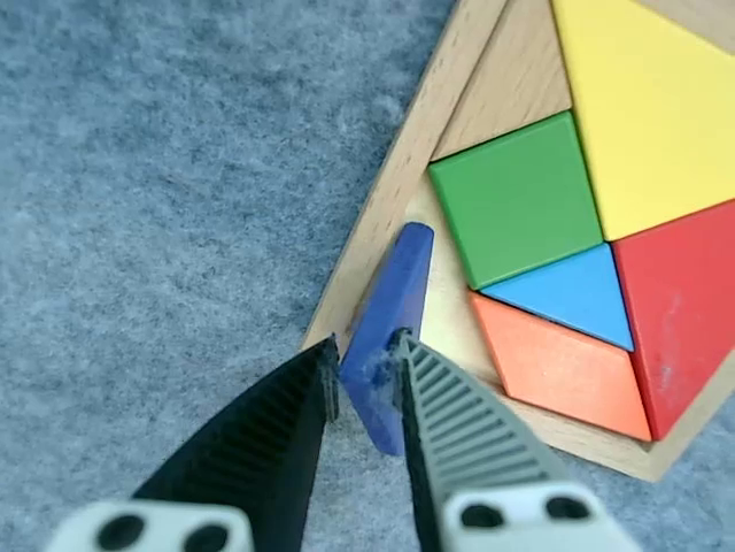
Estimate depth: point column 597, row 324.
140 mm
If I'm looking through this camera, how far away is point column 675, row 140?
123 mm
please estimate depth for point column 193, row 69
124 mm
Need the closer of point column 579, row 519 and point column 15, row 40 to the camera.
point column 579, row 519
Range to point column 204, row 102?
127 mm
